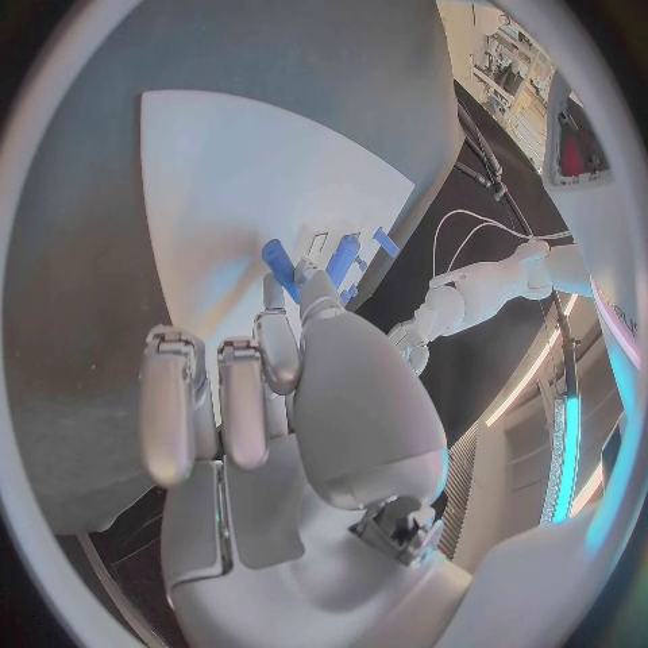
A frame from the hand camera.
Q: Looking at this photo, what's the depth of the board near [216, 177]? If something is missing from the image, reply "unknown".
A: The depth is 6.9 centimetres.
